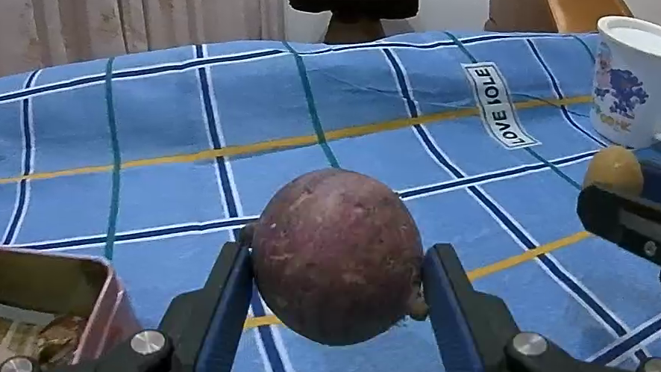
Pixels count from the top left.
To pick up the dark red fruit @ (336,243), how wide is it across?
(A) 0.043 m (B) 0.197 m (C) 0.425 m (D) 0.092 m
(A)
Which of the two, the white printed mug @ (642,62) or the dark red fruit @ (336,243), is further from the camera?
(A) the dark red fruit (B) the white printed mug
(B)
